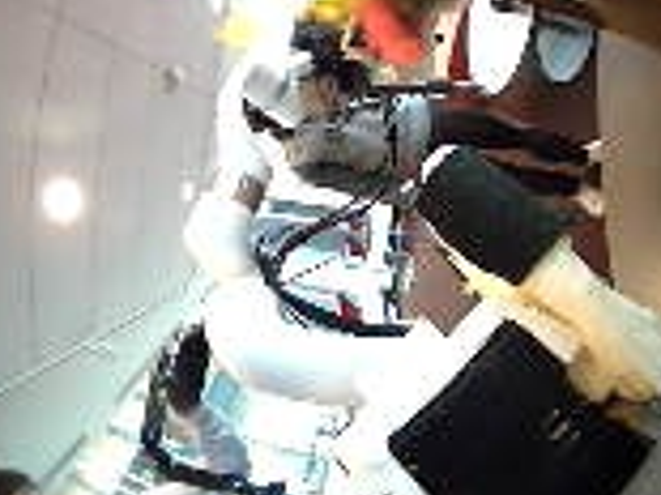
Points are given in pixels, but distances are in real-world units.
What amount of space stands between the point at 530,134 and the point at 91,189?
2558 millimetres

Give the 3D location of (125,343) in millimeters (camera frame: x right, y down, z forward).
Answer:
(-1777, 927, 2496)

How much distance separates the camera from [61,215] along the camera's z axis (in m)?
1.610

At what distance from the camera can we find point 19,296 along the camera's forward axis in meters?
1.362

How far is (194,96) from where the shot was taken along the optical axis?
2.844 meters

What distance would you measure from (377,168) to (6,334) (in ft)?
7.302

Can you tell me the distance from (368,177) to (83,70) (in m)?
1.942

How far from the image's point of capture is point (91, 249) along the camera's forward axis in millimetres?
1937

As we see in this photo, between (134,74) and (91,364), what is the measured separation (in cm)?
236.4

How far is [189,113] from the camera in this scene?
9.316 ft

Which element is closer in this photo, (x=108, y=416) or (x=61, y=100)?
(x=61, y=100)

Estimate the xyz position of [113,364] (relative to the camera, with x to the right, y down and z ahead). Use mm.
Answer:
(-1812, 1092, 2342)

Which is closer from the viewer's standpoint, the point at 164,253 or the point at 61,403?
the point at 61,403

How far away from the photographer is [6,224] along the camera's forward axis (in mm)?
1208

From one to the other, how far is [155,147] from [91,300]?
1409 millimetres

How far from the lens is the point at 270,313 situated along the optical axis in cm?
36.7

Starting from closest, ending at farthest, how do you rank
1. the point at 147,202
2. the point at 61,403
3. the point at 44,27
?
the point at 44,27 < the point at 61,403 < the point at 147,202

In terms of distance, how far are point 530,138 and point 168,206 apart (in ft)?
9.560

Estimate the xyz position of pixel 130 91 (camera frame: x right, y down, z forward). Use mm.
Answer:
(-1515, -1167, 1956)

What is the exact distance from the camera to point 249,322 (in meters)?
0.351

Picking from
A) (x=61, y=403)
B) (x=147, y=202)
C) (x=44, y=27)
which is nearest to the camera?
(x=44, y=27)

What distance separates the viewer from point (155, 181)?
2558 millimetres
